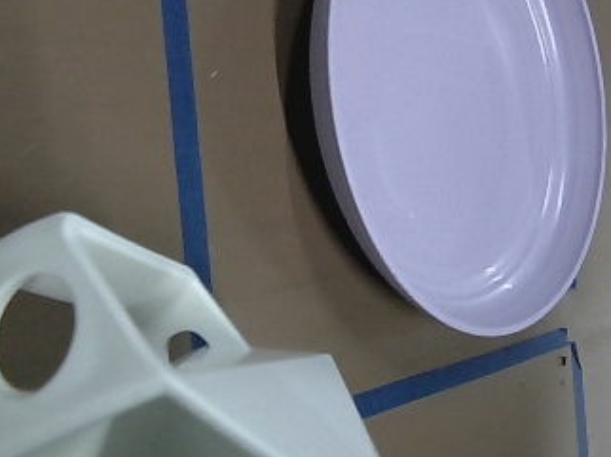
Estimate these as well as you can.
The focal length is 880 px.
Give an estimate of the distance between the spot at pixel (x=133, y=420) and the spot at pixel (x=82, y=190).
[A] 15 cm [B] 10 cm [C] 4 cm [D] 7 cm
[B]
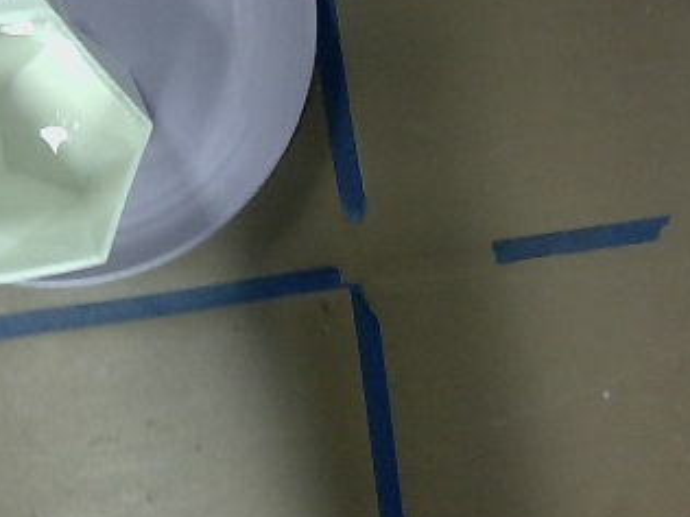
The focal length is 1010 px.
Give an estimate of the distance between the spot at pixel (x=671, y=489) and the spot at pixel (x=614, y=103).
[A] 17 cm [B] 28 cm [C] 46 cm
[A]
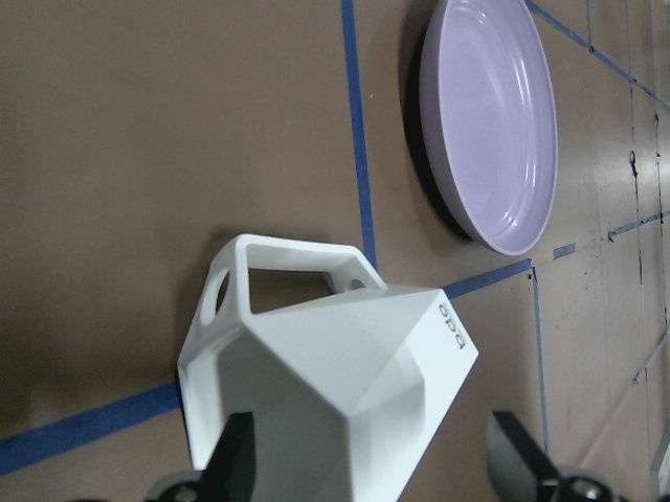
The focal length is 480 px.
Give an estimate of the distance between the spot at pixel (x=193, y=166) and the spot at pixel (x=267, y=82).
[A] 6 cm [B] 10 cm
[A]
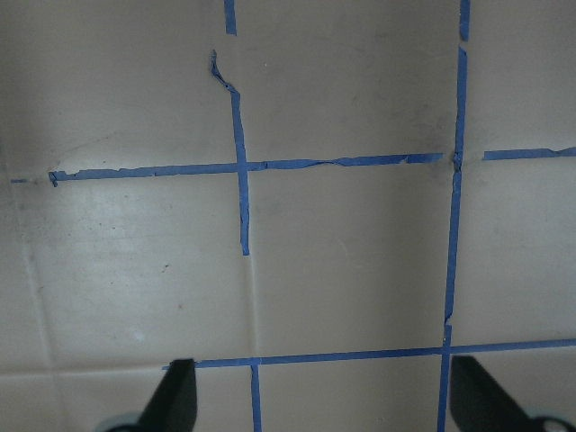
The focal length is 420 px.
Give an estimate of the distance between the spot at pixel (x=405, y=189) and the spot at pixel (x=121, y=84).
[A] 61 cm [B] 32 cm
[B]
